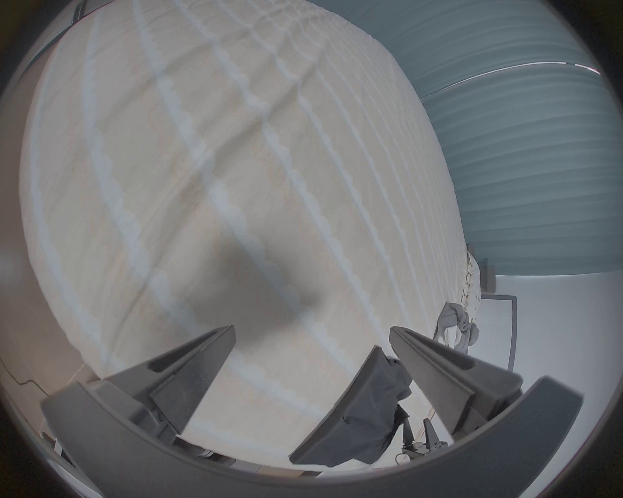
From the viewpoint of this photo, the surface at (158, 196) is 4 inches away.
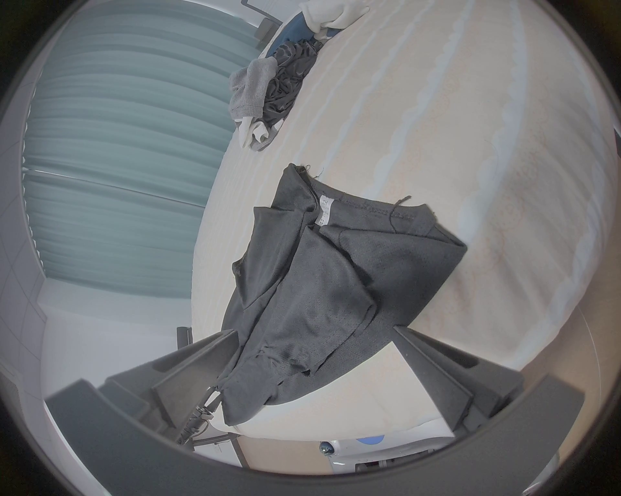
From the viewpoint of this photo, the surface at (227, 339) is 3 inches away.
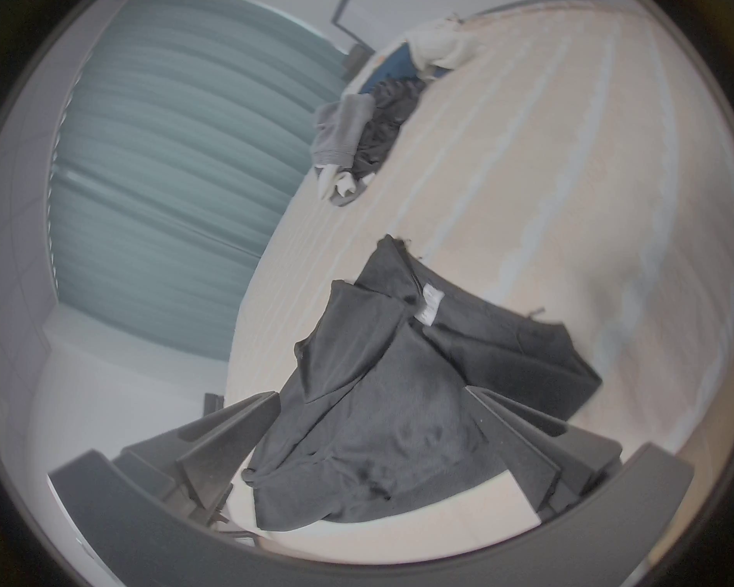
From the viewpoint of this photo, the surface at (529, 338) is 4 inches away.
